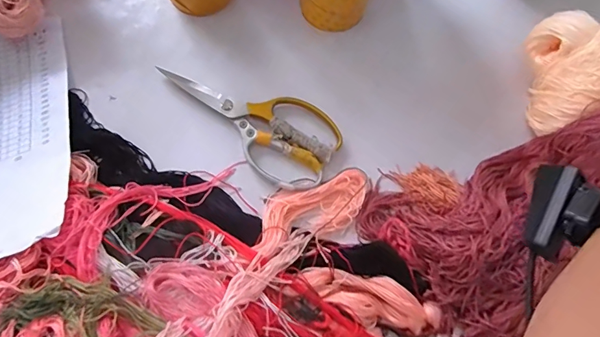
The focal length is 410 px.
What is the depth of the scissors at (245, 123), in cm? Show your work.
Edge pixels: (163, 68), (286, 190)
Actual size across the line of sight ≈ 19.2 cm
Size in pixels = √((286 - 163)² + (190 - 68)²) = 173 px
Distance from the camera = focal length × actual size / size in pixels = 410 × 19.2 / 173 = 45.5 cm
